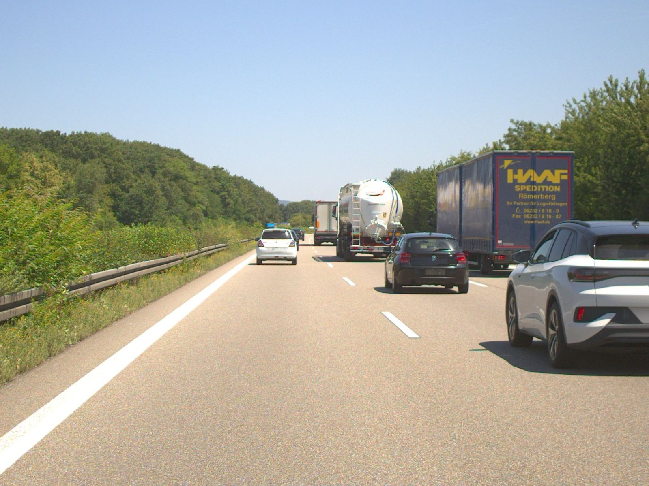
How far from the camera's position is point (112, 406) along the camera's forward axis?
11.7m

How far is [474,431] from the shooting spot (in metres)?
10.4

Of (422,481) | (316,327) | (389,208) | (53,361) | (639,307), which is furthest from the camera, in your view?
(389,208)

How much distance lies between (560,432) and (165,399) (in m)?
3.67

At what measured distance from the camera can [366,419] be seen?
11.1 meters

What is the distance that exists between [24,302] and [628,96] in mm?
57797

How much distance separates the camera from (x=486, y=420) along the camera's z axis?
1113 centimetres

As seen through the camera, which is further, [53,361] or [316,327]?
[316,327]

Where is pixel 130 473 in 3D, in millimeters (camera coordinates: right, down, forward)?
(-1208, 1425, 8635)

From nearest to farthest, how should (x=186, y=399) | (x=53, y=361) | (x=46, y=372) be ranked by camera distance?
(x=186, y=399) → (x=46, y=372) → (x=53, y=361)

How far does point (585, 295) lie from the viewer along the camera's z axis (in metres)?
13.8

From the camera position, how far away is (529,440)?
10102 mm

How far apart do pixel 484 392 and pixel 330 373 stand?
2157 millimetres

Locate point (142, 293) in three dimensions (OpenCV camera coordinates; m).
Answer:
(-3.49, 0.97, 26.69)

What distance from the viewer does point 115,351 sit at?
1683 centimetres

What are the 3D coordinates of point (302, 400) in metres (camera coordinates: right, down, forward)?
(-0.19, 1.38, 12.28)

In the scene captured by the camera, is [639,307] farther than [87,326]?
No

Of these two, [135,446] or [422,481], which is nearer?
[422,481]

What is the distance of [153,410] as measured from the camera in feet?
37.9

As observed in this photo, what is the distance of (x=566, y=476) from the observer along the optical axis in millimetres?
8607

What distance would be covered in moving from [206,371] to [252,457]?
552cm

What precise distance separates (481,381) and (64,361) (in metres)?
4.77

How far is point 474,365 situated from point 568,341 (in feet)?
3.77
